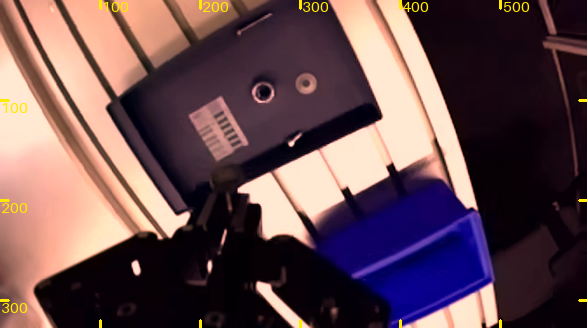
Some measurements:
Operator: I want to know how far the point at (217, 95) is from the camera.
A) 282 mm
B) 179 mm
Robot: A
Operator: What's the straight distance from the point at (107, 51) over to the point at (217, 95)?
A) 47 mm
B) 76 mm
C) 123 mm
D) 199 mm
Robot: C
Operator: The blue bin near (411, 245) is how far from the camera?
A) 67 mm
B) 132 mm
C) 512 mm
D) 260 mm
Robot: D
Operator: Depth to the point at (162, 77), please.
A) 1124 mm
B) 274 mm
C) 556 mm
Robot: B
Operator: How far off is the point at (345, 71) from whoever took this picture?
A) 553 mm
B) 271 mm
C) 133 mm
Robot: B
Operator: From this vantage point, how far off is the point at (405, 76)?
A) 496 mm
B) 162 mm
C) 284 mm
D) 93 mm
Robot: C
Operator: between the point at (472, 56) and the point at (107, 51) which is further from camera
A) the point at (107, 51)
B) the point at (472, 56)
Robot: B
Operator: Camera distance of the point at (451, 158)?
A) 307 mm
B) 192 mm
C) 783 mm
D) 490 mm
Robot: A
